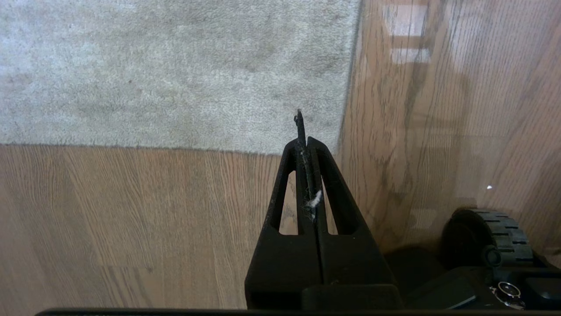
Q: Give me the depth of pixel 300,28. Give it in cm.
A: 39.6 cm or so.
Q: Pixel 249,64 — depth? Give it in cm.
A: That's 41.9 cm.
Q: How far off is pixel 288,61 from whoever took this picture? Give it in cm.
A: Looks like 41.3 cm.
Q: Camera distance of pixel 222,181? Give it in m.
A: 0.516 m.
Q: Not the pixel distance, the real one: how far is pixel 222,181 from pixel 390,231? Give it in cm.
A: ~33.6 cm
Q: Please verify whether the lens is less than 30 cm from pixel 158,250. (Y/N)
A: N
